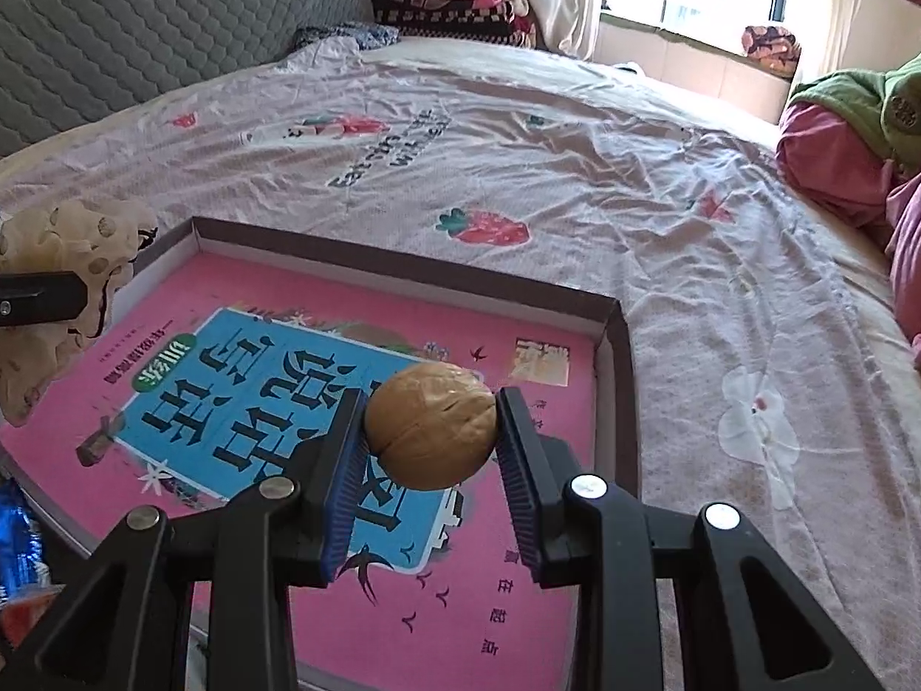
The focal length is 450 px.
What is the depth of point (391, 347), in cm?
24.6
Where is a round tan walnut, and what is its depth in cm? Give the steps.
Pixel: (430, 424)
Edges: (378, 460), (489, 389)
Span in the image = sqrt((489 - 378)^2 + (460 - 389)^2) = 132 px
True span: about 3.2 cm
Distance = focal length * true span / span in the image = 450 * 3.2 / 132 = 10.9 cm
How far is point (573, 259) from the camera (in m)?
0.346
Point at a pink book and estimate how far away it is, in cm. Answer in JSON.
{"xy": [476, 616], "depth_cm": 12.8}
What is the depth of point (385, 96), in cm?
65.5
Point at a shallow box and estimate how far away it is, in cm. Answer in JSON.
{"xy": [616, 350], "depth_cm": 22.6}
